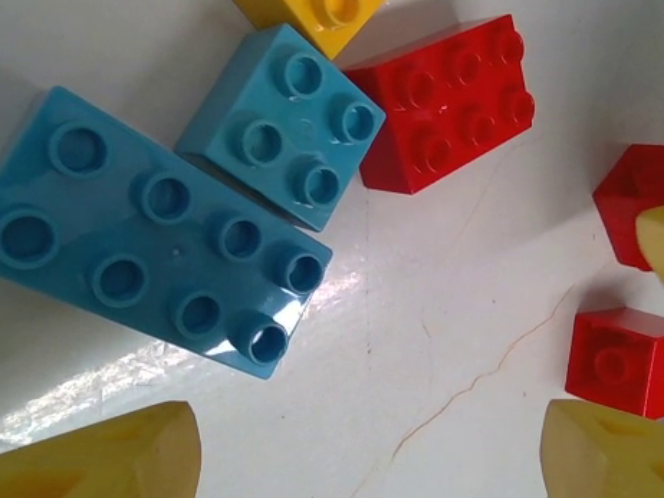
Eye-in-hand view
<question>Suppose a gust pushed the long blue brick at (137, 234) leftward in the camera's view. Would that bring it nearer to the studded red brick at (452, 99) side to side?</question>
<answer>no</answer>
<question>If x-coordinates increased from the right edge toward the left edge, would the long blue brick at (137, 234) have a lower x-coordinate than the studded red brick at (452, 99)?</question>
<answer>no</answer>
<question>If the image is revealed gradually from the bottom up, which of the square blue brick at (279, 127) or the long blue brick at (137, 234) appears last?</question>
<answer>the square blue brick</answer>
